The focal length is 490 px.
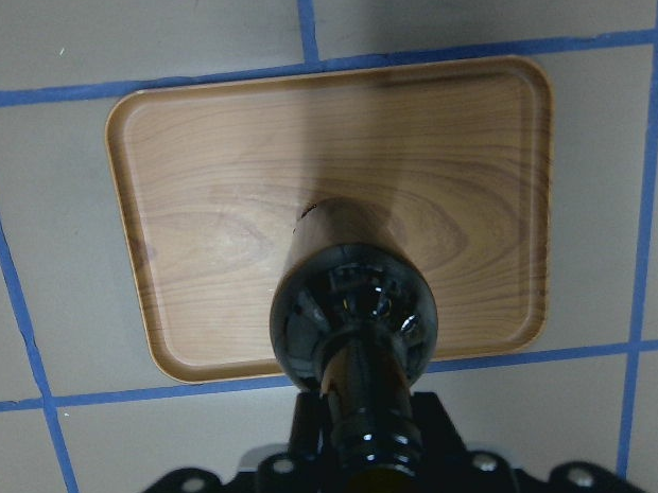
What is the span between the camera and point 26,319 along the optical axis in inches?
15.02

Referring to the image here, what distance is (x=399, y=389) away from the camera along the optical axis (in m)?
0.153

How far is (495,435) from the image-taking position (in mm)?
424

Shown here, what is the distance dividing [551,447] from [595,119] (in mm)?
280

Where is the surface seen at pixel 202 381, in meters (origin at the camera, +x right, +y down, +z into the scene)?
(-0.102, 0.108, 0.395)

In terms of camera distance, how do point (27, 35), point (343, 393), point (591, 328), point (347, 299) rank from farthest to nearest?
point (591, 328)
point (27, 35)
point (347, 299)
point (343, 393)

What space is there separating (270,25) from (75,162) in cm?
16.7

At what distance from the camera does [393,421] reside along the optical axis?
0.135 m

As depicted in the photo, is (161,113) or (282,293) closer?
(282,293)

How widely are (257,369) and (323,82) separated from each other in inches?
8.99

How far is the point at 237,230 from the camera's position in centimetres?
36.6

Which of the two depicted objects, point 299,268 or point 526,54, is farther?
point 526,54

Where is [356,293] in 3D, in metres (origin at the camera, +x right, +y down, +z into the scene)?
(0.011, 0.019, 0.197)

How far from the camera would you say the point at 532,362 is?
0.405 meters

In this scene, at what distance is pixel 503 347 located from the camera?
398 millimetres

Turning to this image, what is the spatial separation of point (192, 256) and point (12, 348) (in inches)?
6.55

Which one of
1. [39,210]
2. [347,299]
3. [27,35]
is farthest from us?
[39,210]

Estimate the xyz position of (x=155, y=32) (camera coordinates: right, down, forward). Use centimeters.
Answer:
(-11.6, -14.3, 32.7)

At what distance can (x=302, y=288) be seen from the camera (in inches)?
8.15

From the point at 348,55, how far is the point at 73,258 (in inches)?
9.84

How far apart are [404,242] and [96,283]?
0.237 meters

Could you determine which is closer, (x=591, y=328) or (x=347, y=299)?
(x=347, y=299)

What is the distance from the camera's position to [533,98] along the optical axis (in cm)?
34.4
